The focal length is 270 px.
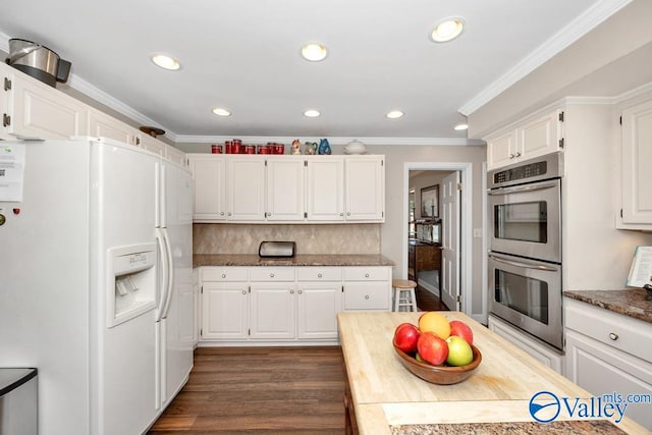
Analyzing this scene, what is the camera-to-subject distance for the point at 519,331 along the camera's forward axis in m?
2.06

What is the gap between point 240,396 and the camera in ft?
6.89

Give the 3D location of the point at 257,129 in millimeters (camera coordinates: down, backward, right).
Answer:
(-1033, -3168, -811)

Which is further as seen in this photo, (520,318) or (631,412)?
(520,318)

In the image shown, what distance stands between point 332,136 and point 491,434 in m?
3.21

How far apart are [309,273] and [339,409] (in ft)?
4.10

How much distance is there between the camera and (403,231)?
352cm

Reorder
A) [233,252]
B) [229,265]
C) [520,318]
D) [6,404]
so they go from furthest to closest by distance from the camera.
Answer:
[233,252] > [229,265] > [520,318] > [6,404]

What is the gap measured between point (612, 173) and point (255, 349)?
331 centimetres

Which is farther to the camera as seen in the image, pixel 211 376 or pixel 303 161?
pixel 303 161

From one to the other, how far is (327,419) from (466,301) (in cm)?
253

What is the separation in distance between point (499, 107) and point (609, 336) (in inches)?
65.3

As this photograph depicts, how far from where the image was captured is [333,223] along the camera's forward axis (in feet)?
11.1

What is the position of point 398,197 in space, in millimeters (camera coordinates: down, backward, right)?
(-267, -3520, 954)

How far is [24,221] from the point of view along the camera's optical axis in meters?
1.33

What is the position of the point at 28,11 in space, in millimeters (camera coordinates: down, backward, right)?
(-1046, -1366, -1515)

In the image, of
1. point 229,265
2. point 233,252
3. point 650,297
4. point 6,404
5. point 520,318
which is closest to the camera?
point 6,404

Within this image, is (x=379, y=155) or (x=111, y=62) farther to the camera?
(x=379, y=155)

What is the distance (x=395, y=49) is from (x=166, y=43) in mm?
1379

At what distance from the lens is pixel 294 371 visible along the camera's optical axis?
2441 millimetres

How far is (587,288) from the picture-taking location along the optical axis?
5.65 feet

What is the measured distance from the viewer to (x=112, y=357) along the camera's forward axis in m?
1.40

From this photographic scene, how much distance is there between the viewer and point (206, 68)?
6.19 ft
